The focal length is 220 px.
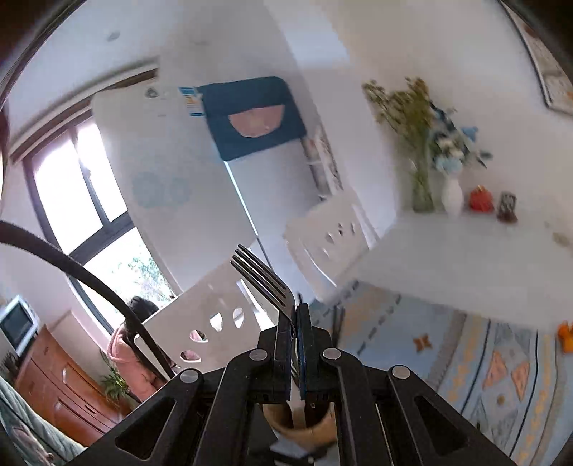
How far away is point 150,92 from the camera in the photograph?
543 millimetres

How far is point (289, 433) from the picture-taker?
188 millimetres

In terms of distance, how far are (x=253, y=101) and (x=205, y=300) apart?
0.926 metres

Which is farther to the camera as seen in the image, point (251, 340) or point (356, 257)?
point (356, 257)

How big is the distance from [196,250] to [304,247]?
0.423m

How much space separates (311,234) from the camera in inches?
26.70

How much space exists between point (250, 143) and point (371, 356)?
0.961 m

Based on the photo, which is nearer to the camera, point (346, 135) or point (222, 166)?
point (346, 135)

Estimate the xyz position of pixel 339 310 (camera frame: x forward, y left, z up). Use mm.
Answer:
(491, -120, -131)

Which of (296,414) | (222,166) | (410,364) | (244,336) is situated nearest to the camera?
(296,414)

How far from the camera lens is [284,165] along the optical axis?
1.078 metres

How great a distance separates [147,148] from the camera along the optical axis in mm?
596

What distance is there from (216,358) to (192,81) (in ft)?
3.579

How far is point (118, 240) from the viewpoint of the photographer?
1.307 m

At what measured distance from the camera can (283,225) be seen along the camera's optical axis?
3.767 feet

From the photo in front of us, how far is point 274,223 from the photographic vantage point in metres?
1.113

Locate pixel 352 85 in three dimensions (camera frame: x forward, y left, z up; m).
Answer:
(0.590, -0.230, 0.595)

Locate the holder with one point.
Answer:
(304,426)
